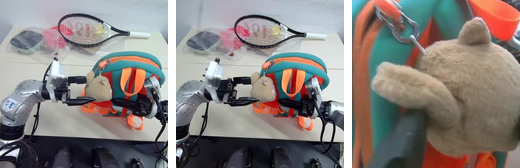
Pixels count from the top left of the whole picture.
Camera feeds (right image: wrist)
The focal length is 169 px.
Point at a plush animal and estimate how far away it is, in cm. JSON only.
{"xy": [472, 97], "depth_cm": 8.3}
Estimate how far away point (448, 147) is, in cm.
9.4
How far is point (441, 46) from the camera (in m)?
0.096
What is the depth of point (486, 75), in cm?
8.5
